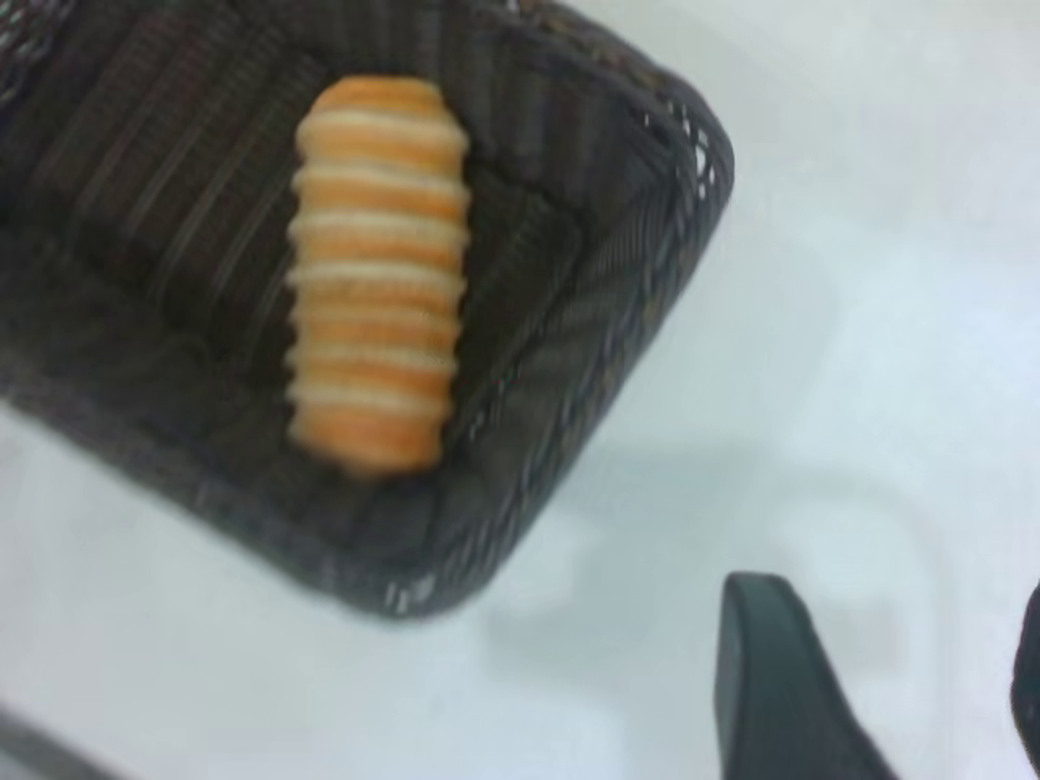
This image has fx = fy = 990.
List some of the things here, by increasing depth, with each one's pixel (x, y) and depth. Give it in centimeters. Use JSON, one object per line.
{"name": "striped bread roll", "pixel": [379, 233], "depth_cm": 34.7}
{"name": "dark brown wicker basket", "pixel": [147, 160], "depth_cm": 40.4}

